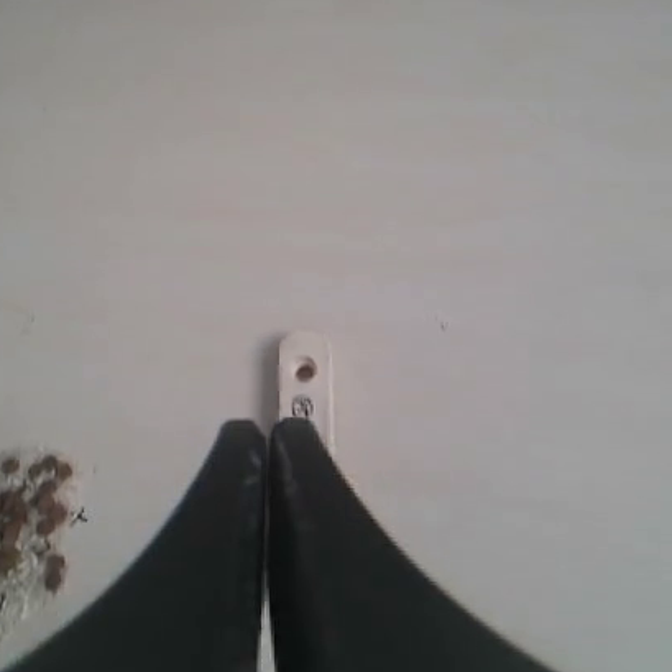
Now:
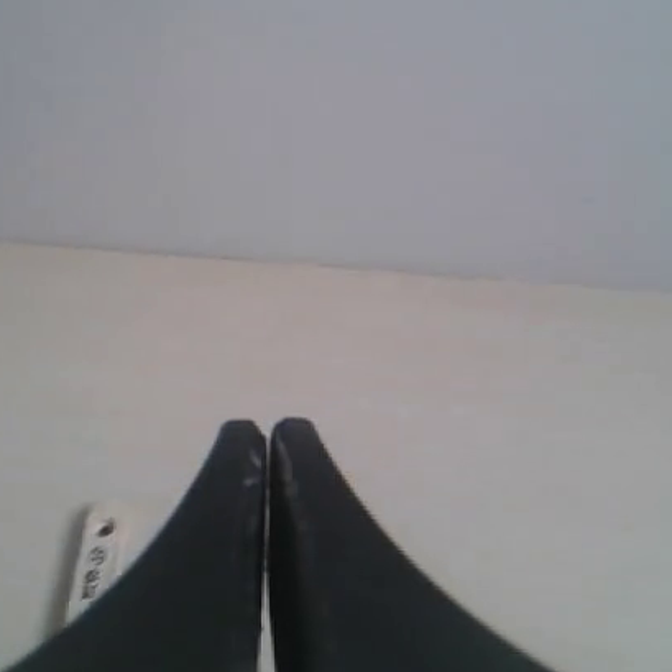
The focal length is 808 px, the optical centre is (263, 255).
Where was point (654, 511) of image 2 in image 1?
out of view
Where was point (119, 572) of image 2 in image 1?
[330, 421]
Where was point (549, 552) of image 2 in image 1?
out of view
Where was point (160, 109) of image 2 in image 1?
out of view
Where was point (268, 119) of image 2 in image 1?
out of view
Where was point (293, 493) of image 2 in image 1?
on the gripper
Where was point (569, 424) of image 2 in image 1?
out of view
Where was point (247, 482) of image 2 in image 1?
on the gripper
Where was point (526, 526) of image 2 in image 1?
out of view
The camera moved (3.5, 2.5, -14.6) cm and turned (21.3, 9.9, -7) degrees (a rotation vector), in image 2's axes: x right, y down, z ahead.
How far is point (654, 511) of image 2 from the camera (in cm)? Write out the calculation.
Match in image 1: out of view, so can't triangulate
Estimated depth ≈ 48.6 cm
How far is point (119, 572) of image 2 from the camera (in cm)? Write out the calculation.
Match in image 1: (330, 421)
Lens distortion: small
With the camera's turn undone = (330, 421) rotated by (-21.3, -9.9, 7) degrees = (143, 778)
Shift in y = 778 − 572 = 206 px
Pixels from centre = 778 − 255 = 523 px
Depth = (focal length × move down − pixels from centre × move ahead) ÷ shift = (808 × 2.5 − 523 × (-14.6)) ÷ 206 = (2020 − (-7635.8)) ÷ 206 = 9655.8 ÷ 206 = 46.9 cm
